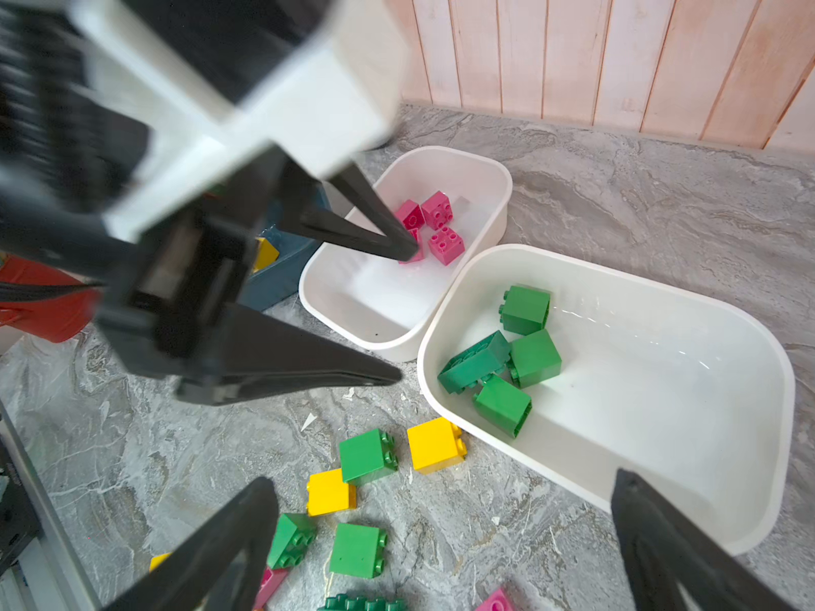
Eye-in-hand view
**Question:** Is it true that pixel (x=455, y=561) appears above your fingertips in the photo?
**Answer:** No.

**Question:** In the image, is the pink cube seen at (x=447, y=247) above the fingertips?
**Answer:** Yes.

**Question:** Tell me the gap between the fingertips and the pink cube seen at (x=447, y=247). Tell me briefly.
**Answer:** About 31.9 cm straight-line.

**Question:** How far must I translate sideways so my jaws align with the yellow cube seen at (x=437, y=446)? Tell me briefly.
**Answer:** Probably 0.1 cm right.

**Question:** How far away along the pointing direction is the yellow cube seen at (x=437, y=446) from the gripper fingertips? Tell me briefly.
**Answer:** Close to 14.0 cm.

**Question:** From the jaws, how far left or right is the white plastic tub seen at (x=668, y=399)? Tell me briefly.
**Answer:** That's 19.4 cm right.

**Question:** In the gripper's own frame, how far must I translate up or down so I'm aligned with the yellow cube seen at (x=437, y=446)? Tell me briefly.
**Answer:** You'd move 14.3 cm down.

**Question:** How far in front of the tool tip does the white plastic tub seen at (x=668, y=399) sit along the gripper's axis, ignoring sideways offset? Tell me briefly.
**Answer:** That'd be 15.4 cm.

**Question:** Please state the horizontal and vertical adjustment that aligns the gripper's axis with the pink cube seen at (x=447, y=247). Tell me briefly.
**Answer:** The gripper should go 1.4 cm right and 3.9 cm down.

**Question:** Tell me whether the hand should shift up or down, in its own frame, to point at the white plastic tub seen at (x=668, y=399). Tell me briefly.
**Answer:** Move down.

